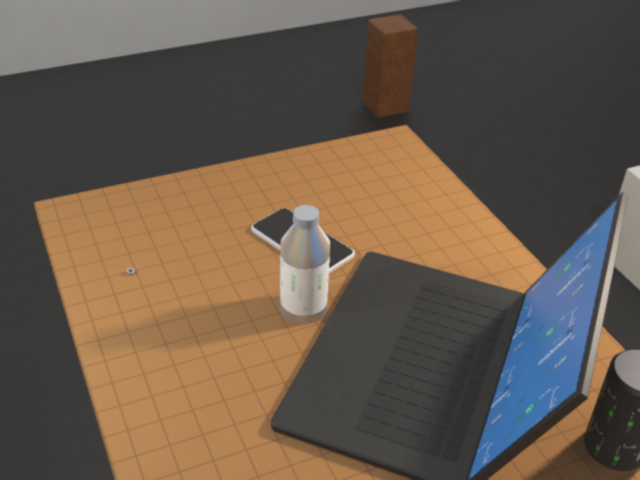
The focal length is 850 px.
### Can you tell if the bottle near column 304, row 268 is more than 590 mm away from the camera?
yes

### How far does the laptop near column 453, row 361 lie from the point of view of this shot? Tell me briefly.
Close to 997 mm.

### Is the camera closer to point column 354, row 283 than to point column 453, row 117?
yes

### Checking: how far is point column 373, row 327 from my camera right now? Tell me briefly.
Estimated at 1038 mm.

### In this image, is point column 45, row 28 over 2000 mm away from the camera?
yes

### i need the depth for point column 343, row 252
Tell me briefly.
About 1154 mm from the camera.

